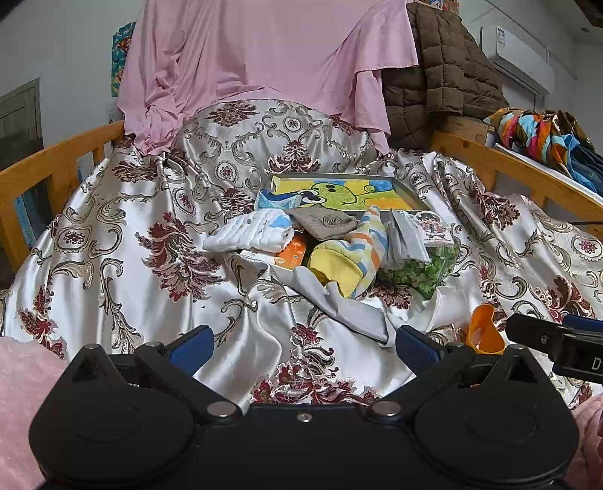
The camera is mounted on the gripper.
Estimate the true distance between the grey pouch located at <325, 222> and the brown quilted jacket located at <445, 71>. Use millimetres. 776 millimetres
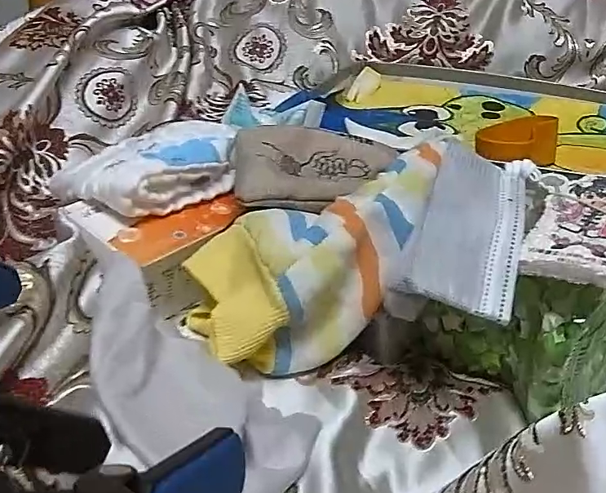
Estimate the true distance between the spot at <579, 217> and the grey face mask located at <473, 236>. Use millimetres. 60 millimetres
